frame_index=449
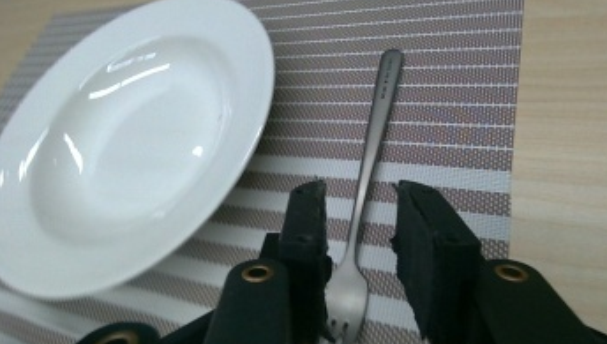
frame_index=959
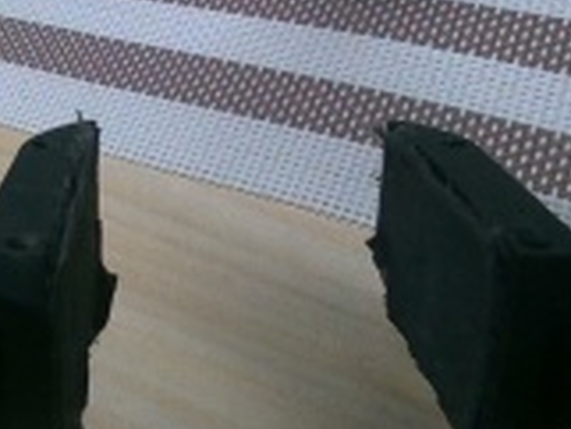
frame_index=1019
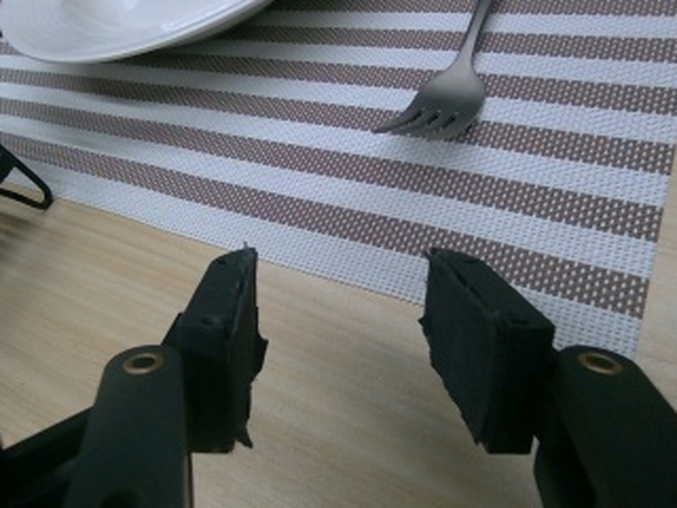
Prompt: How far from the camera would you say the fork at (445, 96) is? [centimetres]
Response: 16.6 cm.

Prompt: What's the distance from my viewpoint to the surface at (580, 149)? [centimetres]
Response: 14.7 cm.

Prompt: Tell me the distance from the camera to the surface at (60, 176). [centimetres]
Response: 19.9 cm.

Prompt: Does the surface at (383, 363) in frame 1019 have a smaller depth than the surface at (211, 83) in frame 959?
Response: Yes.

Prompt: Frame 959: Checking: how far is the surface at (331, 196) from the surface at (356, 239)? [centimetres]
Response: 0.9 cm.

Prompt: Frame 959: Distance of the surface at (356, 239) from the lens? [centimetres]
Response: 13.3 cm.

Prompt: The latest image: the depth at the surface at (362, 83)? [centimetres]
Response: 18.4 cm.

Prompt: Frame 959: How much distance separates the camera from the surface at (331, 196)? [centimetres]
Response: 13.7 cm.

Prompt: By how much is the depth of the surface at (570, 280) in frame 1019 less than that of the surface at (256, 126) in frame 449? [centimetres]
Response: 6.9 cm.

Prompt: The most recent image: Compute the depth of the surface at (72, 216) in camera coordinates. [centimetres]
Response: 18.4 cm.

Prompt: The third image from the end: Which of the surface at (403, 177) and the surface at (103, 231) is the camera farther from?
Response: The surface at (103, 231).

